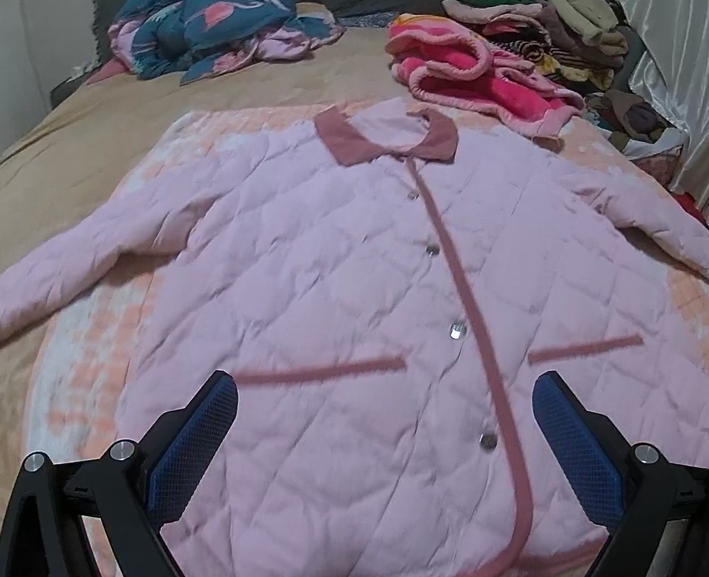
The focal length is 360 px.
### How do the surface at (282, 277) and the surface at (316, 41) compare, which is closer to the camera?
The surface at (282, 277)

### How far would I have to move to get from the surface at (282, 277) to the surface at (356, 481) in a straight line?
~7.7 in

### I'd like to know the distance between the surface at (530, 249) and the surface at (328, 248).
~8.7 in

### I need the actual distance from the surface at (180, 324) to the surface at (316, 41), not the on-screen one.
~49.6 in

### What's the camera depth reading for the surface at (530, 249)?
~14.3 in

